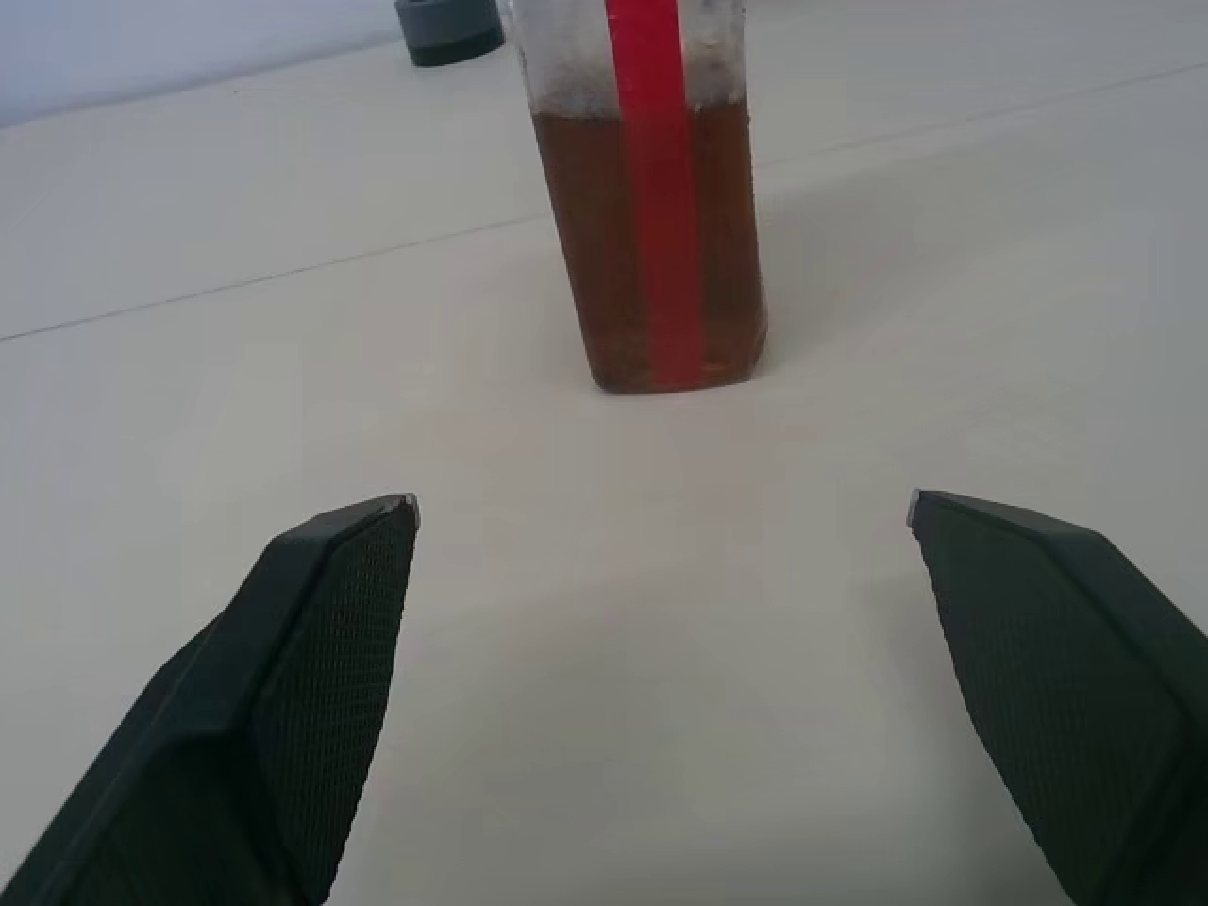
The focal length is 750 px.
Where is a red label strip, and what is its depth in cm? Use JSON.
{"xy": [644, 27], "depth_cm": 14.9}
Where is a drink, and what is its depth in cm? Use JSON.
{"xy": [580, 146], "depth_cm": 16.4}
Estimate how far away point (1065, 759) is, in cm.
6.9
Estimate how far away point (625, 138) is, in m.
0.163
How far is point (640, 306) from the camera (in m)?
0.186
